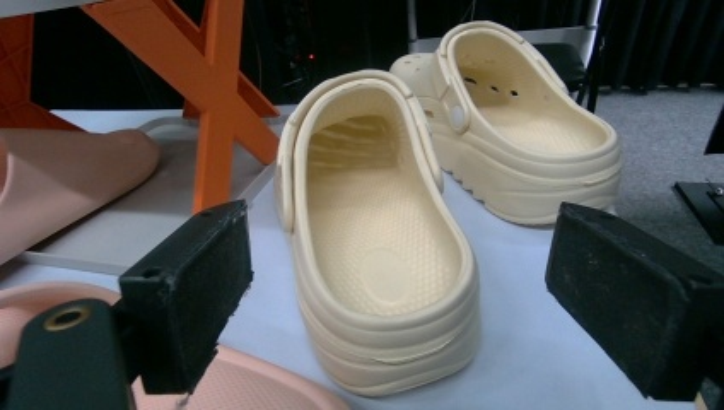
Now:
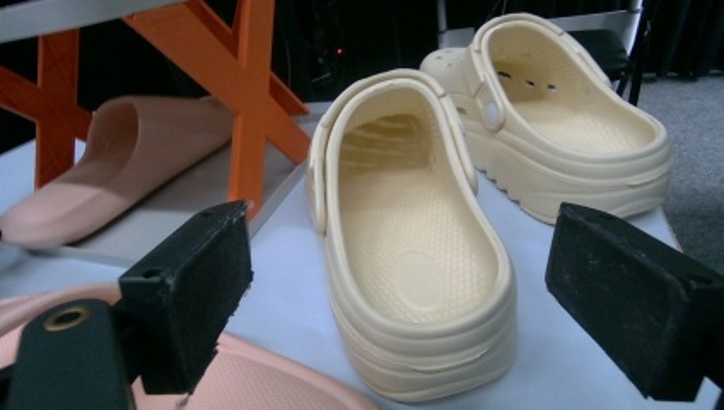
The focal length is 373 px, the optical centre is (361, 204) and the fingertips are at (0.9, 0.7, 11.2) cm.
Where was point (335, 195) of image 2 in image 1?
[303, 192]
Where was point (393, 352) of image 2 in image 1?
[360, 345]
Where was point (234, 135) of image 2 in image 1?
[201, 134]
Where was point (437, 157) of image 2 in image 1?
[405, 156]
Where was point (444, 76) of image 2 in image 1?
[412, 79]
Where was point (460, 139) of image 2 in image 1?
[426, 138]
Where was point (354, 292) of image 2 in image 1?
[322, 289]
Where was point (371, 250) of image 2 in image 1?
[339, 247]
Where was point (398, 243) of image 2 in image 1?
[366, 240]
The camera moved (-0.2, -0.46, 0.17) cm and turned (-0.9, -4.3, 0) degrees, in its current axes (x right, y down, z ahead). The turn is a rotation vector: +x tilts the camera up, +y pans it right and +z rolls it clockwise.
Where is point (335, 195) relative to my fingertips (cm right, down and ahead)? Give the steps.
Match in image 1: (303, 192)
Lens distortion: small
With the camera's turn undone = (303, 192) rotated by (0.9, 4.3, 0) degrees = (331, 186)
Parallax in y = 186 - 195 = -9 px, too small to triangulate
Estimated depth ≈ 19.6 cm
Right of the camera = (x - centre x) × depth / focal length = (335 - 361) × 19.6 / 373 = -1.4 cm
Down from the camera = (y - centre y) × depth / focal length = (195 - 204) × 19.6 / 373 = -0.5 cm
From the fingertips = (right, down, depth) - fingertips = (-1.4, -0.5, 19.6) - (0.9, 0.7, 11.2) = (-2.3, -1.2, 8.4) cm
Would the fingertips close on that exact spot? no
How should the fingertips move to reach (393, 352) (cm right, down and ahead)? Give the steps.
Match in image 1: (360, 345)
Lens distortion: small
With the camera's turn undone = (360, 345) rotated by (0.9, 4.3, 0) degrees = (388, 339)
Parallax in y = 339 - 352 = -13 px
Pixels from centre = 339 - 204 = 135 px
Depth = (focal length × move down - pixels from centre × move ahead) / parallax = (373 × (-0.46) - 135 × 0.17) / (-13) = (-171.58 - 22.95) / (-13) = -194.53 / (-13) = 15.0 cm
Right of the camera = (x - centre x) × depth / focal length = (393 - 361) × 15.0 / 373 = 1.3 cm
Down from the camera = (y - centre y) × depth / focal length = (352 - 204) × 15.0 / 373 = 6.0 cm
From the fingertips = (right, down, depth) - fingertips = (1.3, 6.0, 15.0) - (0.9, 0.7, 11.2) = (0.4, 5.3, 3.8) cm
Would the fingertips close on that exact spot? no
